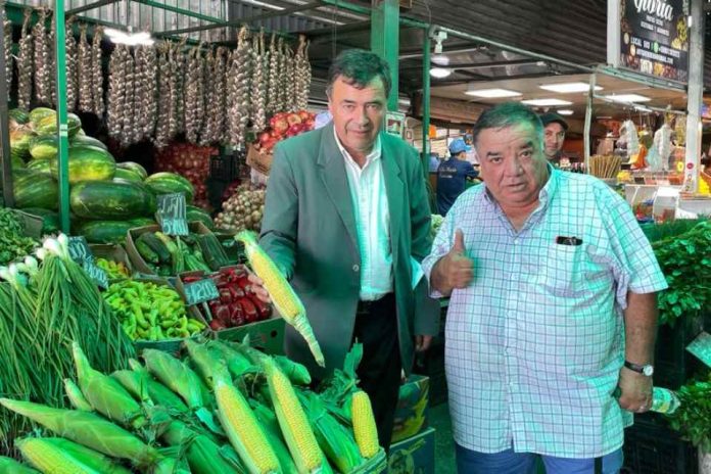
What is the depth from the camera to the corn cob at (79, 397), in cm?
181.6
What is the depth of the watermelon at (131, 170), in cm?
550.8
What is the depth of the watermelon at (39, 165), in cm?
478.5
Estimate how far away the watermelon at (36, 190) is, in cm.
456.2
